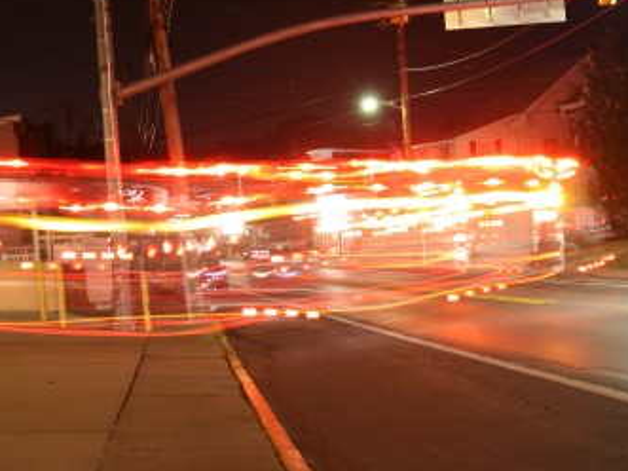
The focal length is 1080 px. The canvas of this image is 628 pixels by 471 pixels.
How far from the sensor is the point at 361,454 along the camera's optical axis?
31.3 feet

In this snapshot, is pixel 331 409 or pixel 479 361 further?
pixel 479 361

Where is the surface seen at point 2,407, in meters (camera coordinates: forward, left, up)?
(10.91, 3.08, -1.70)

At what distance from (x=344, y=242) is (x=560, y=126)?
14121 millimetres

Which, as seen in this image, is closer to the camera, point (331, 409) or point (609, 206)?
point (331, 409)

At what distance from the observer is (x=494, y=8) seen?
17.5 m

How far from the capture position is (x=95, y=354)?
1714 centimetres

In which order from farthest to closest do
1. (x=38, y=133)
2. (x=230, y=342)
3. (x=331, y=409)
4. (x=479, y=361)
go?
(x=38, y=133)
(x=230, y=342)
(x=479, y=361)
(x=331, y=409)

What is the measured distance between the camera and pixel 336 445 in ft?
33.2

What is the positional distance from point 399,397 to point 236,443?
10.7 ft

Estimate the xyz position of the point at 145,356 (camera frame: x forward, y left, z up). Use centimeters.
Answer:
(1742, 269, -192)

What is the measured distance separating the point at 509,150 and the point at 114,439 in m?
55.2

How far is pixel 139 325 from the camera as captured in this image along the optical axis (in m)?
24.1

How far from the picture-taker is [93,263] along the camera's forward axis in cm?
3485

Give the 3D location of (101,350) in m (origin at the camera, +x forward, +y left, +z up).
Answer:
(17.85, 3.46, -1.87)

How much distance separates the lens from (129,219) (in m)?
40.9

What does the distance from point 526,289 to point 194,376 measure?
52.8 ft

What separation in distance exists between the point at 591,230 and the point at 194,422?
141 feet

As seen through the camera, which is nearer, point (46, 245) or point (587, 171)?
point (46, 245)

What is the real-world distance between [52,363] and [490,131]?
5099cm

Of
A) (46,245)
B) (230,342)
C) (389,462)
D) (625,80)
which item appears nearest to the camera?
(389,462)

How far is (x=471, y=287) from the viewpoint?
1258 inches

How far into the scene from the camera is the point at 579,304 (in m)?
22.5
